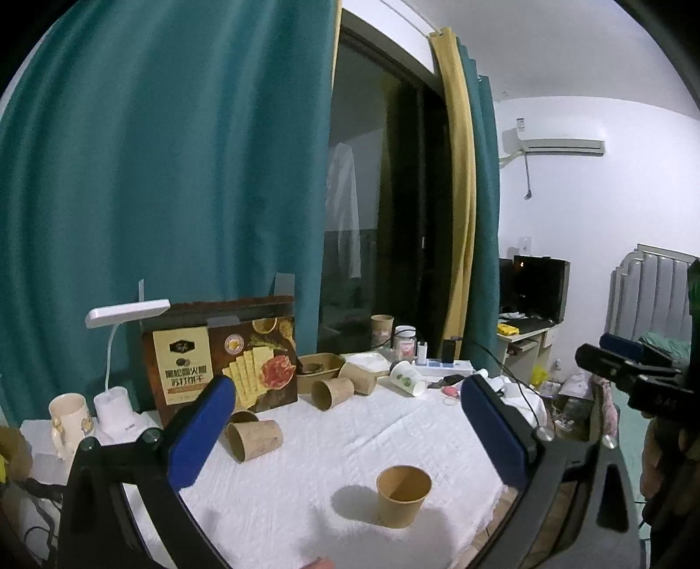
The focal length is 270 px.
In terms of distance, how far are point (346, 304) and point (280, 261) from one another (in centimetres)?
94.7

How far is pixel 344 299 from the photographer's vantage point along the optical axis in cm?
158.8

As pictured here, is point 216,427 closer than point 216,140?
Yes

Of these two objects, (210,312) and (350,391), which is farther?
(350,391)

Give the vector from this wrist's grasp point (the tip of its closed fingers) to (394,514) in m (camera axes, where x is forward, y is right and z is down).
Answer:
(0.123, 0.060, 0.239)

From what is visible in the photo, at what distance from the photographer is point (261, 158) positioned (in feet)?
1.863

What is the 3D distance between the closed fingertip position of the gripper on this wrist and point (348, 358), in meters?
0.621

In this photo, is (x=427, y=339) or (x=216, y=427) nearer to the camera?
(x=216, y=427)

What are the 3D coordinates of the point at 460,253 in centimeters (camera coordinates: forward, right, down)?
(113.3, 51.6, -20.1)

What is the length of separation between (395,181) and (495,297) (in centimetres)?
81.3

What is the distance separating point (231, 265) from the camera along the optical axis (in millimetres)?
615

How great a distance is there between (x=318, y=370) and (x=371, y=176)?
4.006 feet

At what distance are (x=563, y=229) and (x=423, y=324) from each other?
1.535m

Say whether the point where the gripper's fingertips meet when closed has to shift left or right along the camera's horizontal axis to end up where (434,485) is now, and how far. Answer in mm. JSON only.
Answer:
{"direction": "right", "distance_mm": 141}

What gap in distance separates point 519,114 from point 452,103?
4.329 feet

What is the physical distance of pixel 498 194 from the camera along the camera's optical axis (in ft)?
4.725

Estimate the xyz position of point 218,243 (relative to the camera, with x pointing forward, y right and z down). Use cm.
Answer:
(56.9, -29.9, -12.7)

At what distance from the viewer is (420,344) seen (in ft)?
2.570

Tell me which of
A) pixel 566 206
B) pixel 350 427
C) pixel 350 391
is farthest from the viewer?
pixel 566 206

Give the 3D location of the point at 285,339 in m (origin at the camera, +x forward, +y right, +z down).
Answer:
(0.579, -0.135, 0.092)

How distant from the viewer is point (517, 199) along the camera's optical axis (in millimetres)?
1885

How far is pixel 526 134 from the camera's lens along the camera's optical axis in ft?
5.252

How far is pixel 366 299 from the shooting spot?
1563mm

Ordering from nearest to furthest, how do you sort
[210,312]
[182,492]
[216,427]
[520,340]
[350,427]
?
[216,427]
[182,492]
[210,312]
[350,427]
[520,340]

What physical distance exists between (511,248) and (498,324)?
1.060 meters

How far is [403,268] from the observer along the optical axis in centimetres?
138.8

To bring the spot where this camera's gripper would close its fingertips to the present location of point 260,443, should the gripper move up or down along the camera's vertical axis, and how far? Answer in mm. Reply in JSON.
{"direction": "down", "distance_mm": 211}
